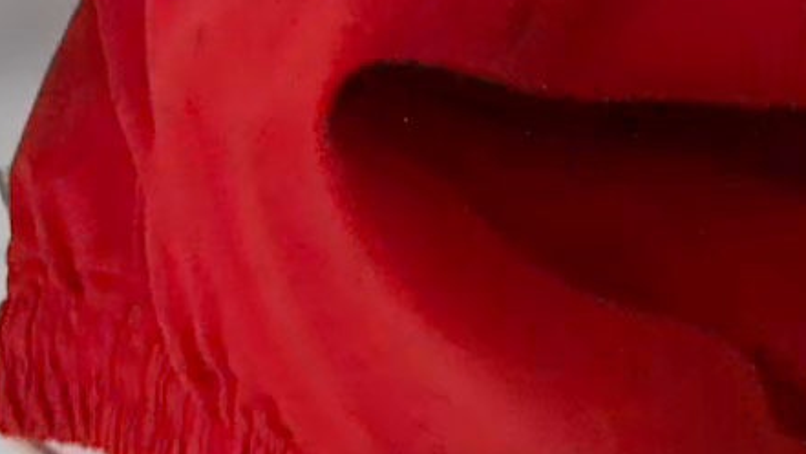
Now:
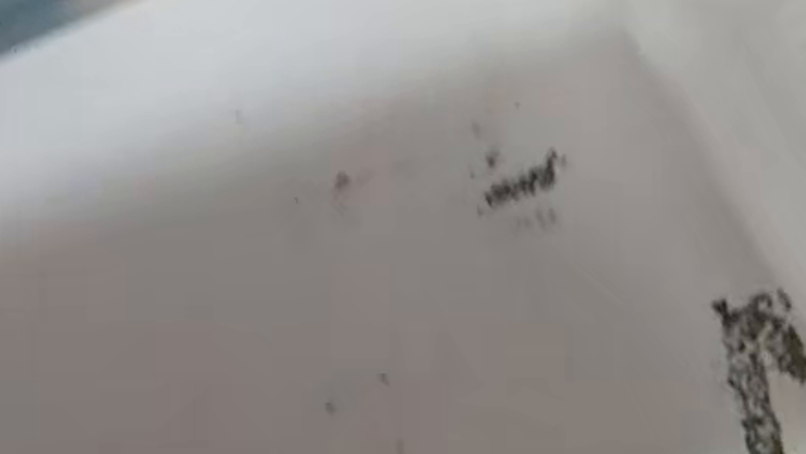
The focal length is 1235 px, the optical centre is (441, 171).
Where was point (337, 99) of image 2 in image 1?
out of view
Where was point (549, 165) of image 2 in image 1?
out of view
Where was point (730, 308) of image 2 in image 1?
out of view
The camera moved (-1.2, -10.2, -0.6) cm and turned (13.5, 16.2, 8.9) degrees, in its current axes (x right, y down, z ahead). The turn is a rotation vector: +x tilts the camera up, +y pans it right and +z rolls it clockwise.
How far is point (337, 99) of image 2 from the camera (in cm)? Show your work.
Match in image 1: out of view, so can't triangulate
Depth by eye ~ 41.9 cm
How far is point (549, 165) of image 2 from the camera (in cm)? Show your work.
Match in image 1: out of view, so can't triangulate
Depth by eye ~ 37.5 cm
